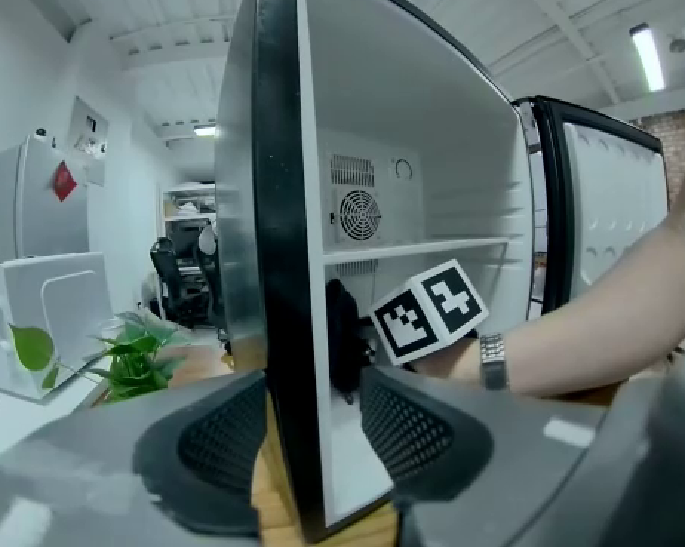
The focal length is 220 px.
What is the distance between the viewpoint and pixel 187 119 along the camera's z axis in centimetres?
243.5

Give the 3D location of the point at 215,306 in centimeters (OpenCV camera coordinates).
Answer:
(-95.1, 26.2, 152.9)

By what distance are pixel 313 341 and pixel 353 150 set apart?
343mm

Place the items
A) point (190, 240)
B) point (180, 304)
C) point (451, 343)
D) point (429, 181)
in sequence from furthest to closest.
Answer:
point (190, 240), point (180, 304), point (429, 181), point (451, 343)

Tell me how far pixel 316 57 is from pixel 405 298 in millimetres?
238

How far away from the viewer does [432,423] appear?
0.06 meters

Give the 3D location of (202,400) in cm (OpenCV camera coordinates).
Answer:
(-4.5, 4.3, 6.1)

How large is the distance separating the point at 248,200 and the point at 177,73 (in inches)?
121.74

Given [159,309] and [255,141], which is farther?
[159,309]

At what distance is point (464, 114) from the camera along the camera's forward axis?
10.88 inches

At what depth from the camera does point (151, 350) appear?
8.68 inches

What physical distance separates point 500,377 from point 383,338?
0.12 m

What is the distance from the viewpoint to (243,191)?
100 millimetres

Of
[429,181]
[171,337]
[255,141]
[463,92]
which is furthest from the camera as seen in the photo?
[429,181]

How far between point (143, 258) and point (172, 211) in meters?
0.95

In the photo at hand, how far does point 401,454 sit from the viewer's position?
74 millimetres

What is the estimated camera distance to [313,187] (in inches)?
3.60

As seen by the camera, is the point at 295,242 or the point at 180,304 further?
the point at 180,304

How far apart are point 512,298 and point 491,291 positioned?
0.123 feet

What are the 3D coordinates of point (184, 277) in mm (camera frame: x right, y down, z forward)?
(-2056, 88, 2510)

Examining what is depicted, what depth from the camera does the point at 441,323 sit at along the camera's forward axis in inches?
7.05

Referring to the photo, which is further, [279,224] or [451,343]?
[451,343]

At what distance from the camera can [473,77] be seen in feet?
0.62
